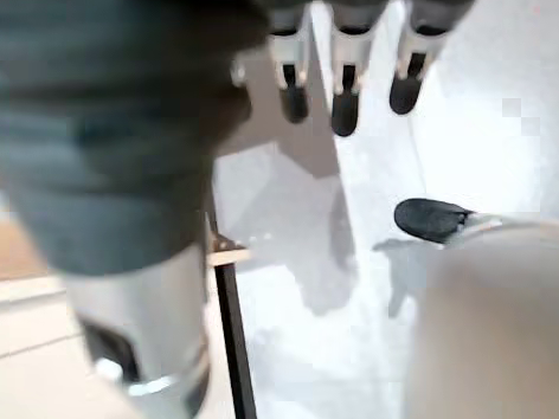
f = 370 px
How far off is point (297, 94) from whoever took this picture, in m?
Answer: 0.177 m
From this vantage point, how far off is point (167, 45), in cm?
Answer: 5.0 cm
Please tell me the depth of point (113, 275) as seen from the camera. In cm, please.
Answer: 6.6 cm
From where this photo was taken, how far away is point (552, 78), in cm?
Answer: 54.0 cm
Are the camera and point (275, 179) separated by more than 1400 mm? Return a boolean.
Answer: false
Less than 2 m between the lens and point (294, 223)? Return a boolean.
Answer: true
